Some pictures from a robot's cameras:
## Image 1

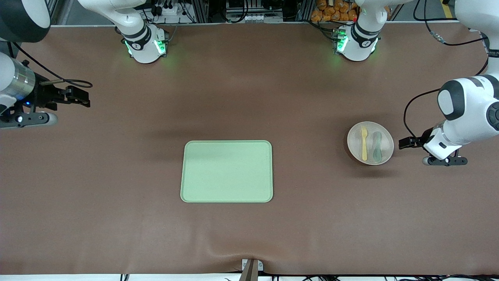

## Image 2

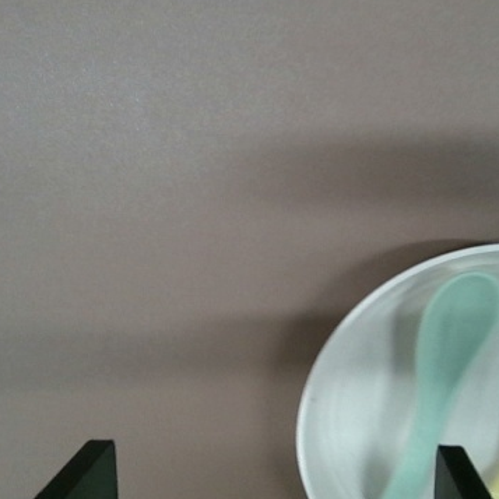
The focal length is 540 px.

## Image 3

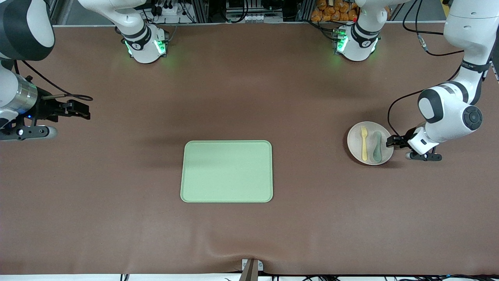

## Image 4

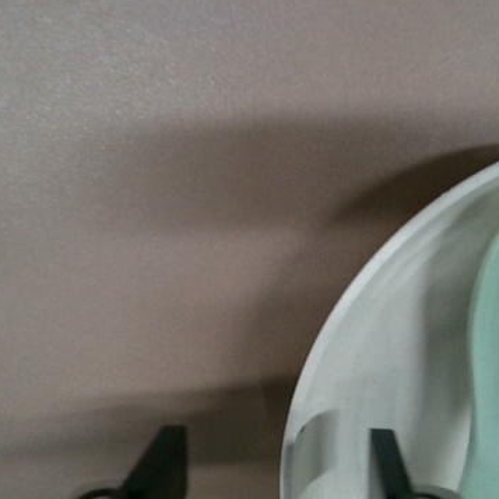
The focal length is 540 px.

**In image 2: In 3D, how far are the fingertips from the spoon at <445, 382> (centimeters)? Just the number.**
13

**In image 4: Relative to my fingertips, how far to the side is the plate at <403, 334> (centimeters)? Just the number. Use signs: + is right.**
4

